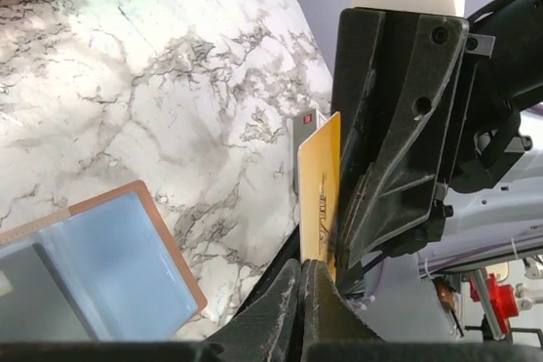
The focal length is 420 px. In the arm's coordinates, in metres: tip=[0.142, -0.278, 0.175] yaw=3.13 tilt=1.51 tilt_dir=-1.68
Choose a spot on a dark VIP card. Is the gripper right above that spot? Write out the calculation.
Dark VIP card: at (2, 303)
Spot straight below the gripper: (46, 343)
Offset right in the picture ≈ -0.029 m
Offset up in the picture ≈ 0.011 m
Picture right, in the arm's axes = (cos(yaw), sin(yaw)) = (cos(3.13), sin(3.13)) = (-1.000, 0.012)
Picture up, in the arm's axes = (-sin(yaw), cos(yaw)) = (-0.012, -1.000)
Move = offset right · picture right + offset up · picture up = -0.029 · (-1.000, 0.012) + 0.011 · (-0.012, -1.000) = (0.029, -0.011) m
Target = tip + move = (0.142, -0.278) + (0.029, -0.011) = (0.171, -0.289) m
Length of the move = √(0.029² + (-0.011)²) = 0.031 m
Lined up (within 0.02 m)? 0.031 ≥ 0.02, so no
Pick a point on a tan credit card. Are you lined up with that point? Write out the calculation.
Tan credit card: at (318, 152)
Spot straight below the gripper: (46, 343)
Offset right in the picture ≈ -0.013 m, ignoring height (the point only appears right of the landing spot because of the viewpoint)
Offset up in the picture ≈ 0.038 m
Picture right, in the arm's axes = (cos(yaw), sin(yaw)) = (cos(3.13), sin(3.13)) = (-1.000, 0.012)
Picture up, in the arm's axes = (-sin(yaw), cos(yaw)) = (-0.012, -1.000)
Move = offset right · picture right + offset up · picture up = -0.013 · (-1.000, 0.012) + 0.038 · (-0.012, -1.000) = (0.013, -0.038) m
Target = tip + move = (0.142, -0.278) + (0.013, -0.038) = (0.155, -0.316) m
Length of the move = √(0.013² + (-0.038)²) = 0.040 m
Lined up (within 0.02 m)? 0.040 ≥ 0.02, so no
